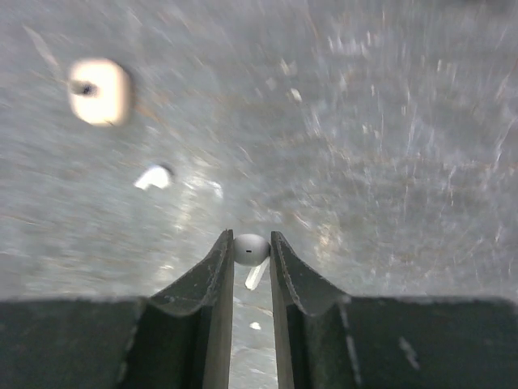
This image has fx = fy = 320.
1. Which side of the white earbud at (251, 249), left or right in the image, would need padding to protect it from a sideways knock against the loose earbud at (152, 177)?
A. left
B. right
A
2. Always grabbing the leftmost remaining item in view, which of the loose earbud at (152, 177) or the white earbud at (251, 249) gets picked second?
A. the loose earbud
B. the white earbud
B
3. Subtracting the camera distance of the loose earbud at (152, 177) from that of the white earbud at (251, 249), is the result positive or negative?
A. negative
B. positive
A
